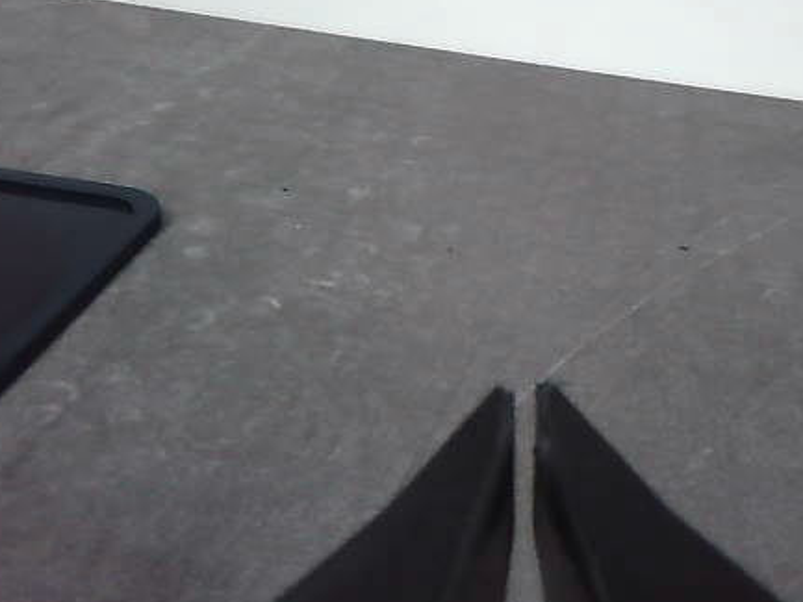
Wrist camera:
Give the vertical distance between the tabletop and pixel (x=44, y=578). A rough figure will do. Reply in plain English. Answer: Its height is 0.00 metres.
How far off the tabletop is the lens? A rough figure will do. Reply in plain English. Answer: The camera is at 0.23 metres.
